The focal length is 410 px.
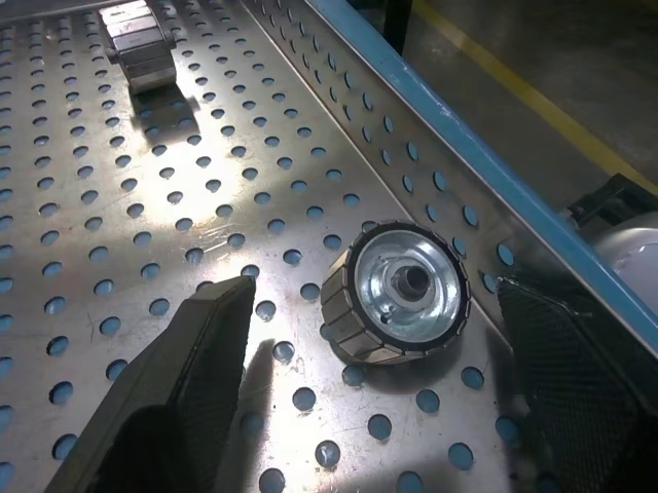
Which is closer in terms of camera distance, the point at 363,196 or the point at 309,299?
the point at 309,299

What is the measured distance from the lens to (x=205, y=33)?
0.746ft

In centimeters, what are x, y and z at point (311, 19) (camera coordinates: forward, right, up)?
(16.7, -0.8, 9.7)

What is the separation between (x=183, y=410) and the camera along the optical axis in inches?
2.48

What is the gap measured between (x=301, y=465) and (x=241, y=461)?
0.02m

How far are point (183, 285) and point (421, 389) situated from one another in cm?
8.2

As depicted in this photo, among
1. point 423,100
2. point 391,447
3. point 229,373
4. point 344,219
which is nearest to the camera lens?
point 229,373

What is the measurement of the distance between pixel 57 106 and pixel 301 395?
7.21 inches

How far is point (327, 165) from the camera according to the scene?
6.53 inches

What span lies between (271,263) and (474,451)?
0.08 meters

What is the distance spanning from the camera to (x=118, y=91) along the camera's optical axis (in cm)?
19.7

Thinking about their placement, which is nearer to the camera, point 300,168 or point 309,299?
point 309,299

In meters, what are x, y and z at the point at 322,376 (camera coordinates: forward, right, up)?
(0.115, -0.002, -0.036)

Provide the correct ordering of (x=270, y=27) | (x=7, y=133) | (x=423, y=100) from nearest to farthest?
1. (x=423, y=100)
2. (x=7, y=133)
3. (x=270, y=27)

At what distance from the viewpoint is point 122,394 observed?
63mm

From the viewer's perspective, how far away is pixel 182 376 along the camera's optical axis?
6.5 cm

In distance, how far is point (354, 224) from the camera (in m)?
0.15

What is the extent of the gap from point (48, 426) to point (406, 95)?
143mm

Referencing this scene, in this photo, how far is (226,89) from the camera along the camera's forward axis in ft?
0.64

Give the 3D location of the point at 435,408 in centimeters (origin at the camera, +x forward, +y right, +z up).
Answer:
(11.0, 2.9, -4.4)

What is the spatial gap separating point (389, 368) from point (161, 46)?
171 millimetres

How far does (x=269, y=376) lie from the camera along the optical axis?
115 millimetres

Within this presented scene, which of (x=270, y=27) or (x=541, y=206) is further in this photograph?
(x=270, y=27)
